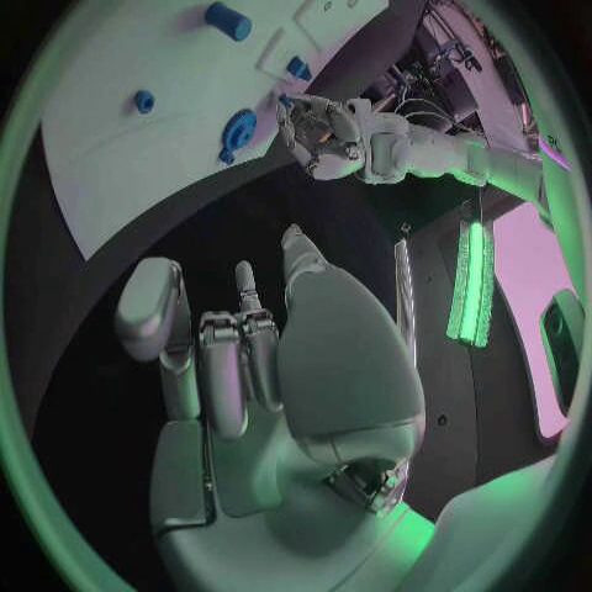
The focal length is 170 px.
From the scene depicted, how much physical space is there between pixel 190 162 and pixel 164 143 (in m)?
0.062

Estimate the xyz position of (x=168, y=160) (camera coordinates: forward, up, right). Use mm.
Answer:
(141, 129, -147)

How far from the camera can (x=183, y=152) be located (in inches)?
5.98

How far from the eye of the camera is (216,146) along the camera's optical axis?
0.640 feet

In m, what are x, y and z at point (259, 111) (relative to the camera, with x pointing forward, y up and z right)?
(0.204, 0.240, -0.052)

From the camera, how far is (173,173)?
16.3cm

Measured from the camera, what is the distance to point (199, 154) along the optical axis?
0.590 ft

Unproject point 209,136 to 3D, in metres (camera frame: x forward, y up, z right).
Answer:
(0.168, 0.172, -0.111)

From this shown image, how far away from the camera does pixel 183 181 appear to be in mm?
193

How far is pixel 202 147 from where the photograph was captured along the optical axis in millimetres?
175

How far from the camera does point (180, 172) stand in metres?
0.174

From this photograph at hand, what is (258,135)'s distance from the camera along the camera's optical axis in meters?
0.266

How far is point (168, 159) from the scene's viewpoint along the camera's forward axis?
0.458 ft
